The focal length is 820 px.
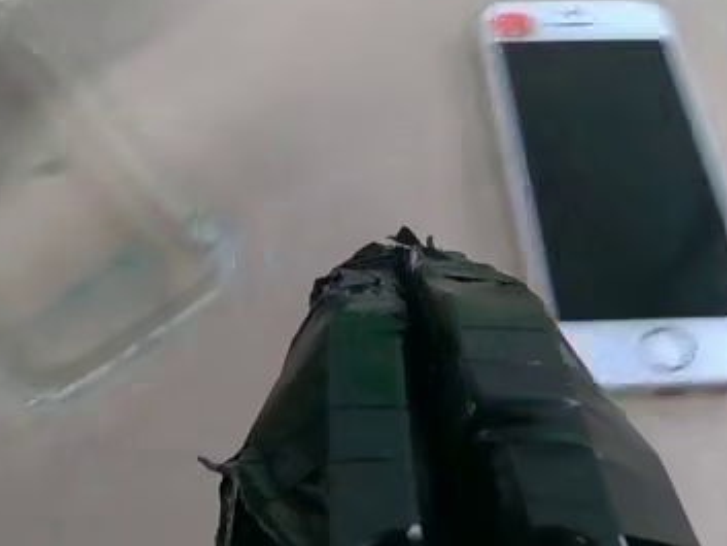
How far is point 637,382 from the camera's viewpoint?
18.0 centimetres

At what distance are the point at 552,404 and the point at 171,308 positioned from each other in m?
0.13

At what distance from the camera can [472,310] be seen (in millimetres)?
77

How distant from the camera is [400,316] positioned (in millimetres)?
79

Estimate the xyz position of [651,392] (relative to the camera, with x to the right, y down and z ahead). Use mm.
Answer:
(63, 26, 182)

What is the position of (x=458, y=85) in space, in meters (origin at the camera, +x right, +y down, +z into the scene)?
(0.026, -0.052, 0.222)

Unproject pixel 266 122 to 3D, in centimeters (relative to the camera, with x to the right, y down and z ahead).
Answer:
(-2.6, -4.0, 21.3)

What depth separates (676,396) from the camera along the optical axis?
18.3 cm

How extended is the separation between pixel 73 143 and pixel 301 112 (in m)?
0.06

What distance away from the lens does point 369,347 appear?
0.238 ft

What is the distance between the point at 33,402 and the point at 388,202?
0.10 meters

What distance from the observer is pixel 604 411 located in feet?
0.23

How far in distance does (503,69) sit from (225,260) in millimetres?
92

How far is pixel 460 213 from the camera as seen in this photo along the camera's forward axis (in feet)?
0.67

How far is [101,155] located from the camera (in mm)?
204

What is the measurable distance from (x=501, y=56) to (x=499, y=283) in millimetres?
152

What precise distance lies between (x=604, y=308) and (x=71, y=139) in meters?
0.14

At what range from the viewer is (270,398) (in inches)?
2.97
